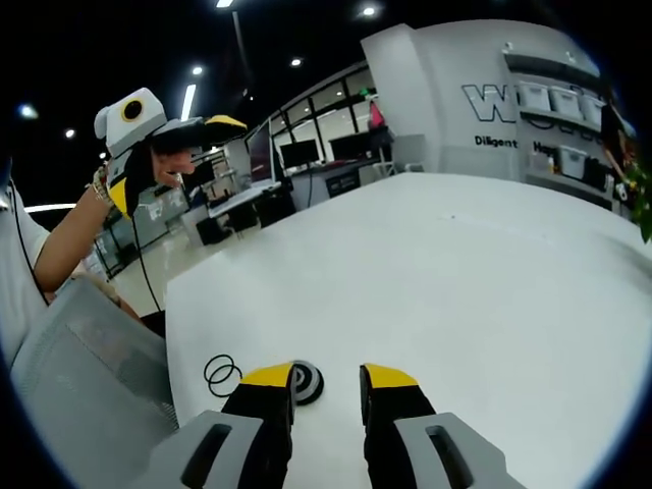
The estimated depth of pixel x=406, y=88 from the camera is 1.66 m.
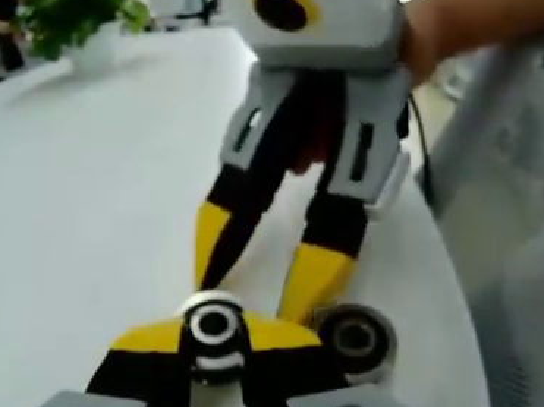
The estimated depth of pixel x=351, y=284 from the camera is 0.17 m.
